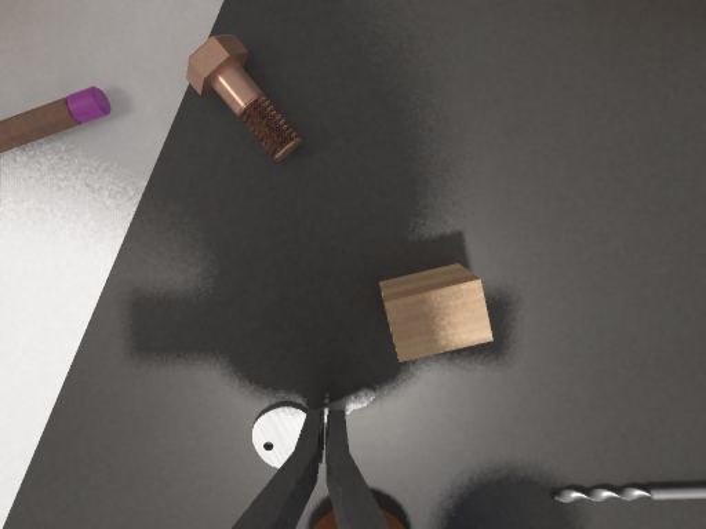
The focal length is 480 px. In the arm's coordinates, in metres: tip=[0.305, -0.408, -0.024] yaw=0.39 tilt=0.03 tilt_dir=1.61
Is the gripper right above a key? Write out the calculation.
Key: pixel (290, 420)
Spot straight below the gripper: (327, 415)
Offset right in the image ~ -0.014 m
Offset up in the image ~ -0.003 m
Image right, in the arm's axes = (cos(yaw), sin(yaw)) = (cos(0.39), sin(0.39)) = (0.925, 0.380)
Image up, in the arm's axes = (-sin(yaw), cos(yaw)) = (-0.380, 0.925)
Move = offset right * image right + offset up * image up = -0.014 * (0.925, 0.380) + (-0.003) * (-0.380, 0.925) = (-0.012, -0.008) m
Goal = tip + move = (0.305, -0.408) + (-0.012, -0.008) = (0.293, -0.416) m
Distance to move = sqrt((-0.012)**2 + (-0.008)**2) = 0.014 m
Lined up (within 0.02 m)? 0.014 < 0.02, so yes
